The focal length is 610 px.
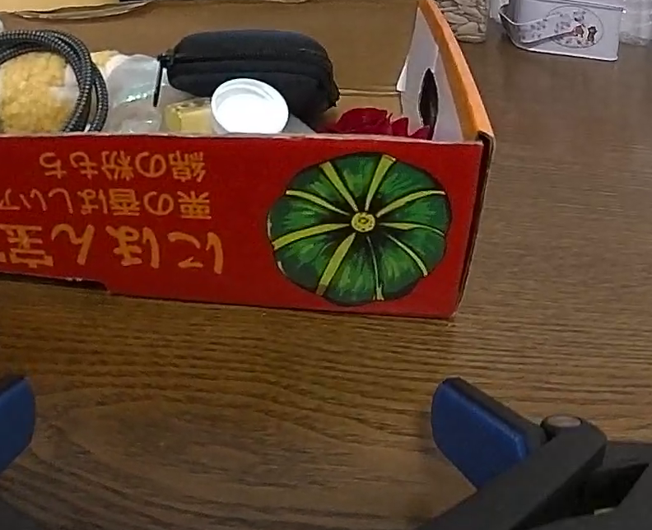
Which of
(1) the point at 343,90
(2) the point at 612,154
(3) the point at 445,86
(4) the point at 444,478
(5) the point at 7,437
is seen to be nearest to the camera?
(5) the point at 7,437

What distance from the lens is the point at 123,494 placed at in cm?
15.7

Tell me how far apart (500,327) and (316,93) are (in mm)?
121

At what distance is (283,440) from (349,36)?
0.927 feet

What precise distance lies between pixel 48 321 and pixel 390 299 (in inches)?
4.97

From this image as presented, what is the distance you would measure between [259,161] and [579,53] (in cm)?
44.1

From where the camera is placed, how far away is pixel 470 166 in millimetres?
180

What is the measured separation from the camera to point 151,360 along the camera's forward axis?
0.200 meters

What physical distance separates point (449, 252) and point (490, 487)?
131mm

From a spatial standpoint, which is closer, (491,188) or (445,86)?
(445,86)

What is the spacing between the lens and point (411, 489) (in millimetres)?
163

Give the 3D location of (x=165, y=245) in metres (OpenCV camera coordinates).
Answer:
(-0.055, -0.007, 0.207)

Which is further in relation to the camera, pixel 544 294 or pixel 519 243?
pixel 519 243

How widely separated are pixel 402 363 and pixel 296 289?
45 millimetres

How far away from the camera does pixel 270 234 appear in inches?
7.90

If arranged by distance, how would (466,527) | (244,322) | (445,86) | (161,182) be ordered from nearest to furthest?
(466,527), (161,182), (244,322), (445,86)

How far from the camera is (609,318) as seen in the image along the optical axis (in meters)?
0.221

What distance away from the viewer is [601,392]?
0.191 meters

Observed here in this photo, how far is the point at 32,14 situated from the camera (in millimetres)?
374

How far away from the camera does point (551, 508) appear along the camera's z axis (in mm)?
74

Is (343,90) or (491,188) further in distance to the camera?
(343,90)

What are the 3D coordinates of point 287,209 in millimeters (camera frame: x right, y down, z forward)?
(-12, -18, 194)

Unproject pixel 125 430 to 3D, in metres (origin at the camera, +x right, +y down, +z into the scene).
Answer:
(-0.060, 0.051, 0.176)
